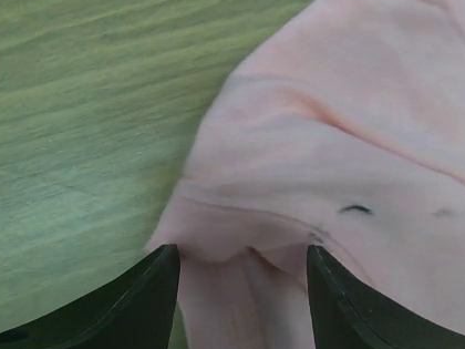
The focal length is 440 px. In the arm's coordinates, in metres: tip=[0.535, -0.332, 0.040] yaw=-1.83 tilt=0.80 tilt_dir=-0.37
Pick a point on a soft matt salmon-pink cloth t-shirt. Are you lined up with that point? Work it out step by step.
Soft matt salmon-pink cloth t-shirt: at (435, 98)
Spot straight below the gripper: (239, 250)
Gap right in the picture ≈ 0.074 m
Gap up in the picture ≈ 0.055 m
Picture right, in the arm's axes = (cos(yaw), sin(yaw)) = (cos(-1.83), sin(-1.83)) = (-0.256, -0.967)
Picture up, in the arm's axes = (-sin(yaw), cos(yaw)) = (0.967, -0.256)
Move = gap right * picture right + gap up * picture up = 0.074 * (-0.256, -0.967) + 0.055 * (0.967, -0.256) = (0.034, -0.086) m
New position = tip + move = (0.535, -0.332) + (0.034, -0.086) = (0.569, -0.418) m
Distance to move = sqrt(0.034^2 + (-0.086)^2) = 0.092 m
Lined up (within 0.02 m)? 0.092 >= 0.02, so no
